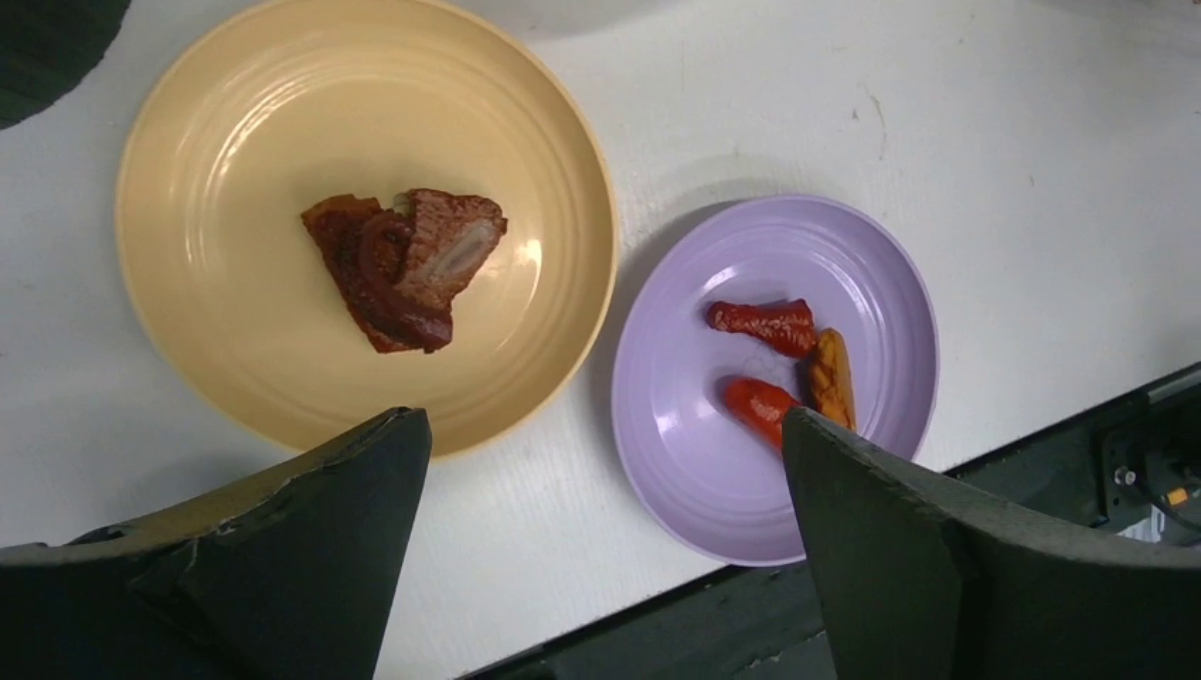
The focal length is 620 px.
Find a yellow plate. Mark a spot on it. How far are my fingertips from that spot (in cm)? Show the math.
Where the fingertips would meet: pixel (602, 422), depth ≈ 14.9 cm
Yellow plate: pixel (368, 98), depth ≈ 26.7 cm
Forward = object depth − fingertip depth = 26.7 − 14.9 = 11.8 cm
Right of the fingertips ≈ -10.4 cm
Down from the fingertips ≈ -12.7 cm
Distance = √(forward² + right² + down²) = √(11.8² + (-10.4)² + (-12.7)²) = 20.2 cm
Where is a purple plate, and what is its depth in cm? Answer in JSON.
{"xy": [789, 247], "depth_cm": 33.5}
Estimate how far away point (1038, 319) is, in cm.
40.7
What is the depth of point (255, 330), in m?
0.264
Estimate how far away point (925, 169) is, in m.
0.364
